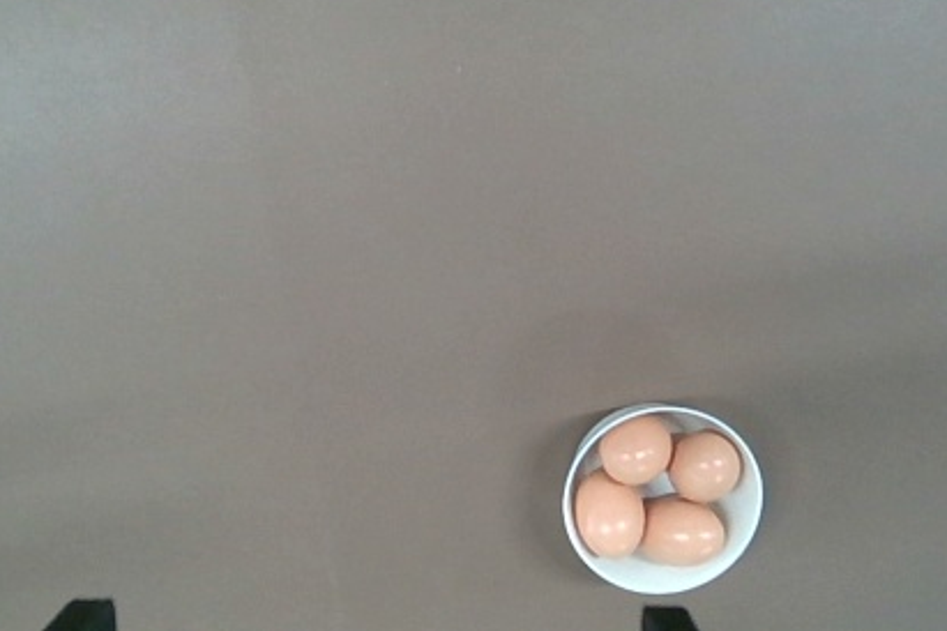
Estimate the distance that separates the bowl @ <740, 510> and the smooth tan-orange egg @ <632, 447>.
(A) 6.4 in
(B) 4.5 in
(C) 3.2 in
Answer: (C) 3.2 in
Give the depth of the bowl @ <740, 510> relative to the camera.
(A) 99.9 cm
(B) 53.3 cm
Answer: (B) 53.3 cm
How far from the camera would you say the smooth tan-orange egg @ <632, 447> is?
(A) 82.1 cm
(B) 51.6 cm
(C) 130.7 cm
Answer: (B) 51.6 cm
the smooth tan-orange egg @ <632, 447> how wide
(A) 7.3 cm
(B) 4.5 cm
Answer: (B) 4.5 cm
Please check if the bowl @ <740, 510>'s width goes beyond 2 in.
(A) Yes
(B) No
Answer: (A) Yes
